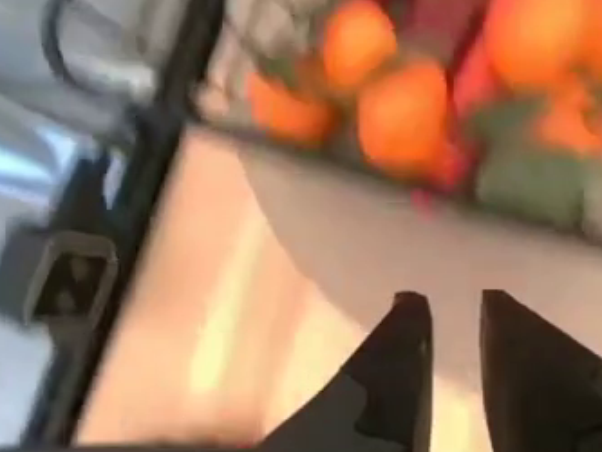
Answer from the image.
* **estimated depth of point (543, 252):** 256 millimeters
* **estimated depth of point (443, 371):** 264 millimeters
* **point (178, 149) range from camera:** 324 millimeters
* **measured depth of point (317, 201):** 294 millimeters
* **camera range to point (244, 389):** 294 millimeters
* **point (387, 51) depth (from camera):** 235 millimeters
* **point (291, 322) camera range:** 291 millimeters
